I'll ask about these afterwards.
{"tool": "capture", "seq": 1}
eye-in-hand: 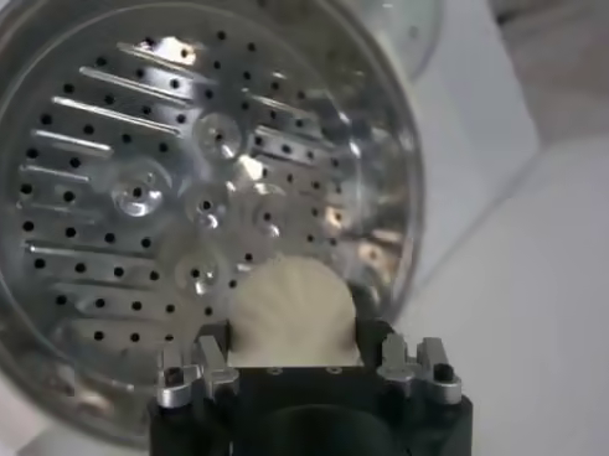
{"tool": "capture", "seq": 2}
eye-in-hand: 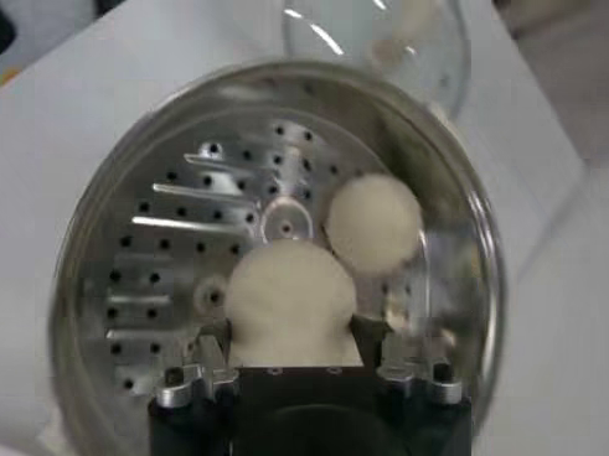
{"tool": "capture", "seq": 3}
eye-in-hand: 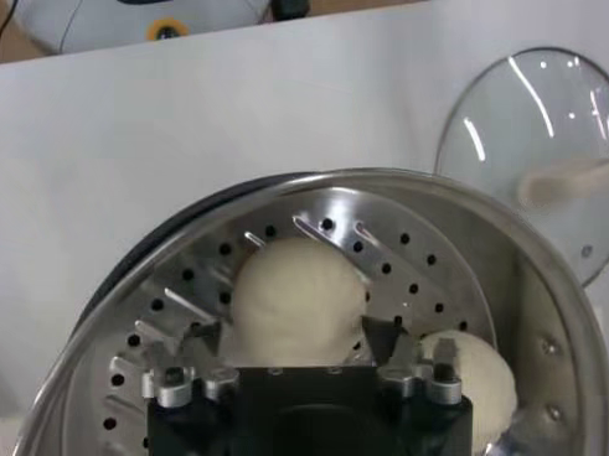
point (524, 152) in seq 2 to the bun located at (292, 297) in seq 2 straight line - 56 cm
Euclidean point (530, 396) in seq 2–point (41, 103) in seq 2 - 61 cm
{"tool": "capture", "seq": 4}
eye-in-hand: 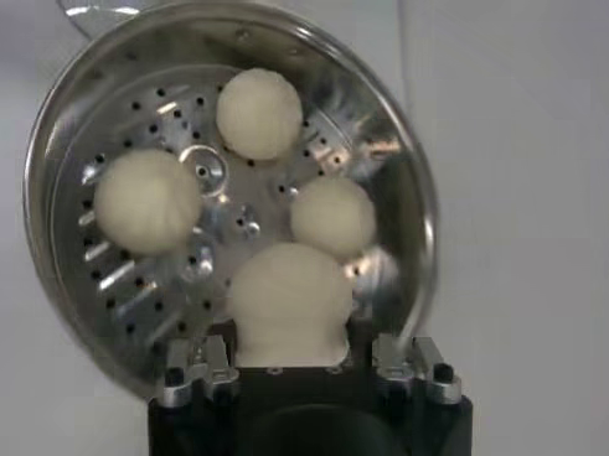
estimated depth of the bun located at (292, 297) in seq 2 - 24 cm
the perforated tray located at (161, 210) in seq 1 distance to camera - 29 cm
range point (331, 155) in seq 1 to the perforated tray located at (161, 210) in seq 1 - 15 cm
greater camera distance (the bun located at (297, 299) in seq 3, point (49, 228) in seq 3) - point (49, 228) in seq 3
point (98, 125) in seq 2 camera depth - 38 cm
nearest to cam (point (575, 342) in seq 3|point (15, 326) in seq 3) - point (575, 342) in seq 3
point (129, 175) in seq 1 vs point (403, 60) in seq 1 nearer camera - point (129, 175) in seq 1
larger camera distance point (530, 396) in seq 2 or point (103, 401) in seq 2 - point (530, 396) in seq 2
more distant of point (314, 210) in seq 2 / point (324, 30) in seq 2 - point (324, 30) in seq 2
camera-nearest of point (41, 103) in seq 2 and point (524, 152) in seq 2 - point (41, 103) in seq 2
